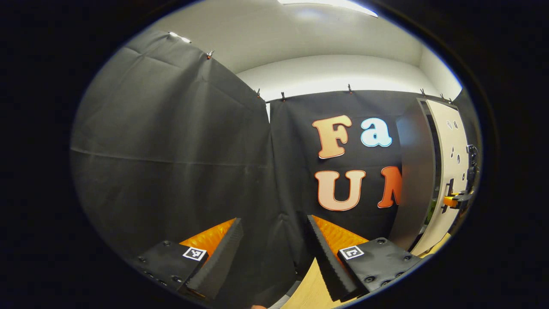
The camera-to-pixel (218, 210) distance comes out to four hundred eighty millimetres.
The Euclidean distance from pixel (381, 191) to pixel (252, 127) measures nine hundred sixty-three millimetres.
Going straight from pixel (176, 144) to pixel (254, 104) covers six hundred seventy-eight millimetres.
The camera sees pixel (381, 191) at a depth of six hundred fifty-one millimetres.
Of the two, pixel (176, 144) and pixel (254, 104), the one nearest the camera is pixel (176, 144).
